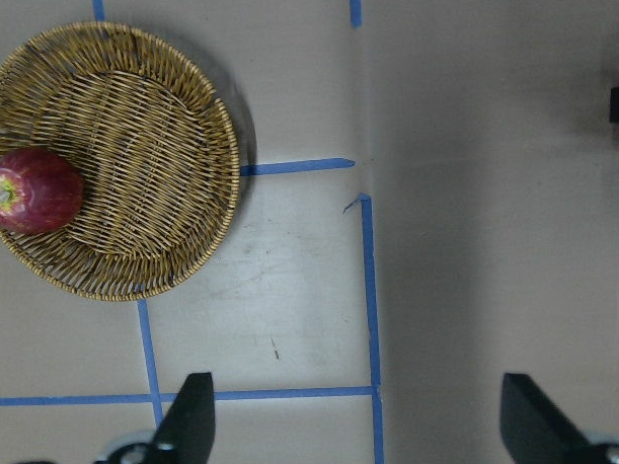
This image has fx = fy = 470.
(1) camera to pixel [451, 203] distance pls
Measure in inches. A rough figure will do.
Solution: Approximately 17 in.
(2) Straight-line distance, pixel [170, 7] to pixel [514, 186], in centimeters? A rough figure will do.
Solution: Approximately 35 cm.
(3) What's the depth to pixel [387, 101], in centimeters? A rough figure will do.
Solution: Approximately 43 cm.
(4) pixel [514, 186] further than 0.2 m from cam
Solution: Yes.
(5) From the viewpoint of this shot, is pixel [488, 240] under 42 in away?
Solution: Yes.
